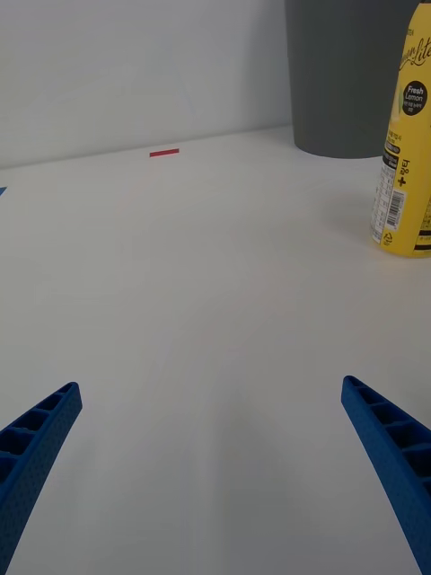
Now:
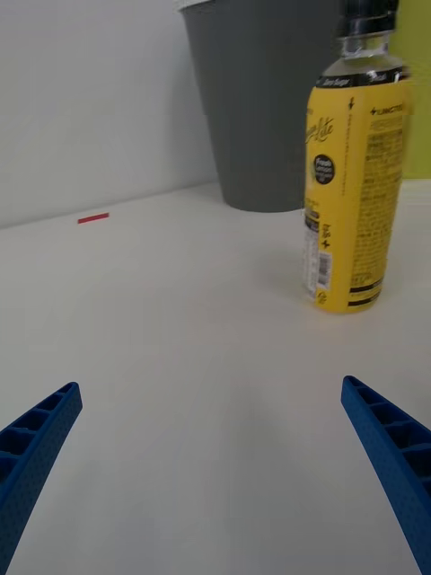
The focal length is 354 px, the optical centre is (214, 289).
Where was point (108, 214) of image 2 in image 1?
[178, 149]
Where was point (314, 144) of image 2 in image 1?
[409, 69]
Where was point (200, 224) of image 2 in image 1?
[270, 164]
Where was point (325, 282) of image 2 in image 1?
[394, 223]
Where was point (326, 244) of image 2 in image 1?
[402, 182]
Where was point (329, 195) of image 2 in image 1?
[414, 127]
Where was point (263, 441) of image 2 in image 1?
[313, 354]
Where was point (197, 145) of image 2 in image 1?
[275, 84]
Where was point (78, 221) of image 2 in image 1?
[150, 154]
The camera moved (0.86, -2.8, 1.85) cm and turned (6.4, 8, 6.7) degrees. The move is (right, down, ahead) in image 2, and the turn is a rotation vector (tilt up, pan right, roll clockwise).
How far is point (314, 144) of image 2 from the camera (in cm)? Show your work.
Same point in image 1: (409, 69)
Lens distortion: small
Without the rotation = (409, 69) rotated by (-6.4, -8, -6.7) degrees = (318, 115)
Disparity in y = 115 - 144 = -29 px
Pixels from centre = 115 - 289 = -174 px
Depth = (focal length * move down - pixels from centre * move ahead) / disparity = (354 * (-2.8) - (-174) * 1.85) / (-29) = (-991.2 - (-321.9)) / (-29) = -669.3 / (-29) = 23.1 cm
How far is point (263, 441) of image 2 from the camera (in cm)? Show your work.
Same point in image 1: (313, 354)
Lens distortion: small
Without the rotation = (313, 354) rotated by (-6.4, -8, -6.7) degrees = (272, 384)
Disparity in y = 384 - 441 = -57 px
Pixels from centre = 384 - 289 = 95 px
Depth = (focal length * move down - pixels from centre * move ahead) / disparity = (354 * (-2.8) - 95 * 1.85) / (-57) = (-991.2 - 175.75) / (-57) = -1166.95 / (-57) = 20.5 cm
